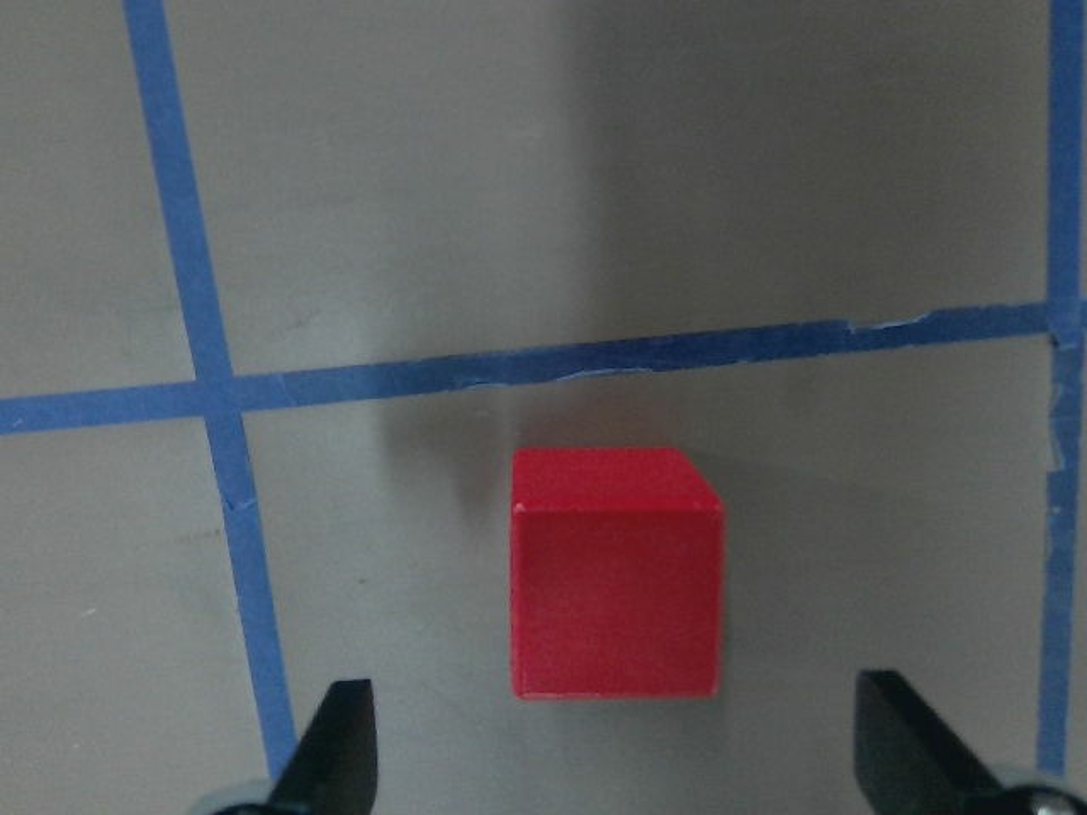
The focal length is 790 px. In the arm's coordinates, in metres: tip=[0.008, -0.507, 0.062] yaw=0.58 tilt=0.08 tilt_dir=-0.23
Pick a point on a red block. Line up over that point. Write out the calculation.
Red block: pixel (617, 530)
Spot straight below the gripper: (598, 646)
Gap right in the image ~ 0.004 m
Gap up in the image ~ 0.027 m
Image right, in the arm's axes = (cos(yaw), sin(yaw)) = (cos(0.58), sin(0.58)) = (0.836, 0.548)
Image up, in the arm's axes = (-sin(yaw), cos(yaw)) = (-0.548, 0.836)
Move = gap right * image right + gap up * image up = 0.004 * (0.836, 0.548) + 0.027 * (-0.548, 0.836) = (-0.011, 0.025) m
Target = tip + move = (0.008, -0.507) + (-0.011, 0.025) = (-0.003, -0.482) m
Distance to move = sqrt((-0.011)**2 + 0.025**2) = 0.027 m
Lined up to begin with (within 0.02 m)? 0.027 >= 0.02, so no
